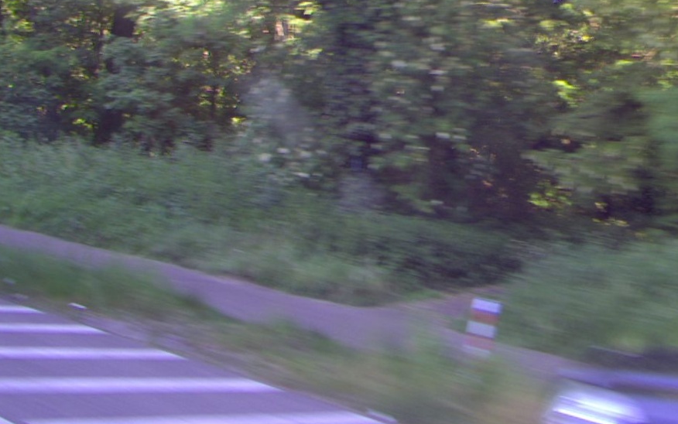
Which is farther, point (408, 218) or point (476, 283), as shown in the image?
point (408, 218)

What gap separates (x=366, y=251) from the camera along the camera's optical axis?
12219 mm

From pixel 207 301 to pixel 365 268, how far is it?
7.88ft

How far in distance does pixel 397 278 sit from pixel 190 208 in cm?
453

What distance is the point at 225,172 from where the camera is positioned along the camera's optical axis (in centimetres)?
1528

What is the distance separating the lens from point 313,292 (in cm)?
1080

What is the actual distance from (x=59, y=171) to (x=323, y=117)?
18.0 feet

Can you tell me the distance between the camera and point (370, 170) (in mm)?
14233

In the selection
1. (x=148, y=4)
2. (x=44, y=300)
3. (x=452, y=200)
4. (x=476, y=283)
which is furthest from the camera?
(x=148, y=4)

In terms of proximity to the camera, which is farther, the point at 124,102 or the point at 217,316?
the point at 124,102

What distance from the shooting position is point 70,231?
1425cm

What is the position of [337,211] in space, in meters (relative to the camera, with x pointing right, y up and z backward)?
(0.00, 0.01, -13.99)

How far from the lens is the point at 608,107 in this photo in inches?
532

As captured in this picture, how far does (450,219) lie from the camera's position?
14498mm

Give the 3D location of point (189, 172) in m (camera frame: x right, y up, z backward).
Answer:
(-2.85, 0.73, -15.42)

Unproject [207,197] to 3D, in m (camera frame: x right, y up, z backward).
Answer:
(-2.25, 0.24, -13.93)

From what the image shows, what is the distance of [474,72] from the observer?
44.1 ft

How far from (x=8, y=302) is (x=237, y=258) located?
13.6 ft

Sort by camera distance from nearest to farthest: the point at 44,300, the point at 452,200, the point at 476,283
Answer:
the point at 44,300 → the point at 476,283 → the point at 452,200

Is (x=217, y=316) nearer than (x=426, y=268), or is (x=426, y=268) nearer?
(x=217, y=316)

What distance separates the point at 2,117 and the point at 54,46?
4.92m

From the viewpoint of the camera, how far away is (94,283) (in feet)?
32.5

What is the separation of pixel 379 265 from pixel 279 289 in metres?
1.81
